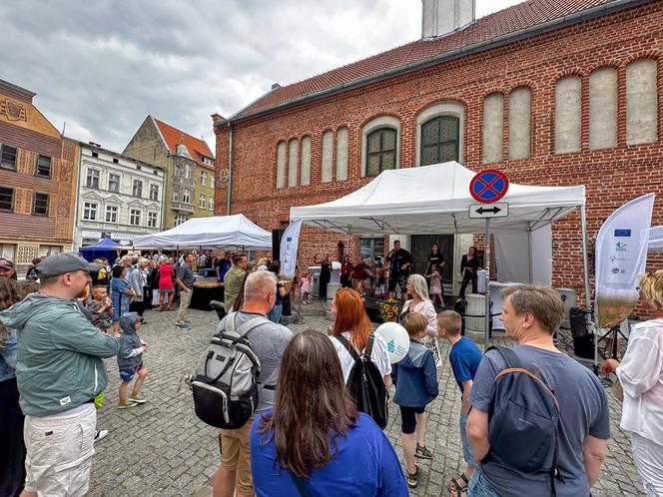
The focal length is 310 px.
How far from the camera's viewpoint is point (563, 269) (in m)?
8.80

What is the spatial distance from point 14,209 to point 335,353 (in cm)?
3357

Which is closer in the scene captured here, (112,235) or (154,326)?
(154,326)

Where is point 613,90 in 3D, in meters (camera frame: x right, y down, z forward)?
(7.90, -4.43, 8.57)

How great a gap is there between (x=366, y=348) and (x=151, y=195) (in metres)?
38.9

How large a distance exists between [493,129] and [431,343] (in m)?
9.46

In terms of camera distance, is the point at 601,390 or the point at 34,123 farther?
the point at 34,123

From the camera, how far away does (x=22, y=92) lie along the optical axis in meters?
23.8

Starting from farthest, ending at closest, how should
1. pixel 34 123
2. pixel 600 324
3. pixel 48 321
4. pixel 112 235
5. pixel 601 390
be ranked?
pixel 112 235, pixel 34 123, pixel 600 324, pixel 48 321, pixel 601 390

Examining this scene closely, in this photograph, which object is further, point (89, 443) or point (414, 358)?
point (414, 358)

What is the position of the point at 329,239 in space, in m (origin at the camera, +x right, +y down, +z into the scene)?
(-0.11, -0.41, 13.18)

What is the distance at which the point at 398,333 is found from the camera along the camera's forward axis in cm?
238

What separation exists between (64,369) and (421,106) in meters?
12.3

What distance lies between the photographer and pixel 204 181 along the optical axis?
134 feet

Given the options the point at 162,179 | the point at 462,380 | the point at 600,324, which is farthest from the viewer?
the point at 162,179

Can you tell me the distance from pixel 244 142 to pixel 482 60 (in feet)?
37.1

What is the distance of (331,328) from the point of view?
239 cm

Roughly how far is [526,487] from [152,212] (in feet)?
131

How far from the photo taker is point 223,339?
1910 millimetres

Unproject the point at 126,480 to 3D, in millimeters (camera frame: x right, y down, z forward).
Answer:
(-1766, 1999, 2635)

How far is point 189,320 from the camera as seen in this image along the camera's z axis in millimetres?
8422

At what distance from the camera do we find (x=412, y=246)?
39.0 ft

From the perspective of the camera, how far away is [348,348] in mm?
2098
